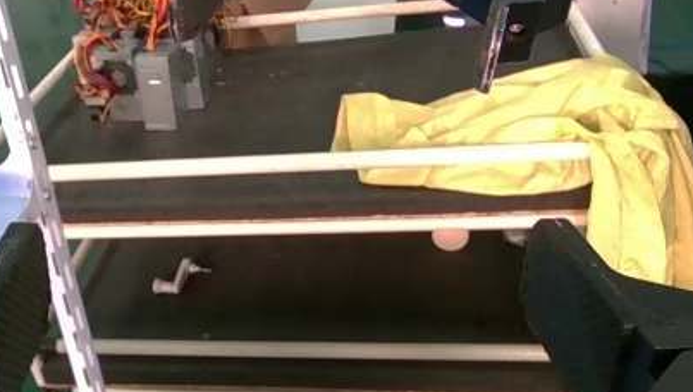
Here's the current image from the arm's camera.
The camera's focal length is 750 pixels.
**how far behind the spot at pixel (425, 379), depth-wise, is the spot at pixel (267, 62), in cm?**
32

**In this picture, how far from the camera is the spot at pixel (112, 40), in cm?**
141

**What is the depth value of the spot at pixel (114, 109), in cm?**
141

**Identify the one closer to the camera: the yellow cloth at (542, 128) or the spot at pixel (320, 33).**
yellow cloth at (542, 128)

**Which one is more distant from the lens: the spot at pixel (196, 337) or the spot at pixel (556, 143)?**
spot at pixel (196, 337)

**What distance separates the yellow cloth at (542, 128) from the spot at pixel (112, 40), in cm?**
81

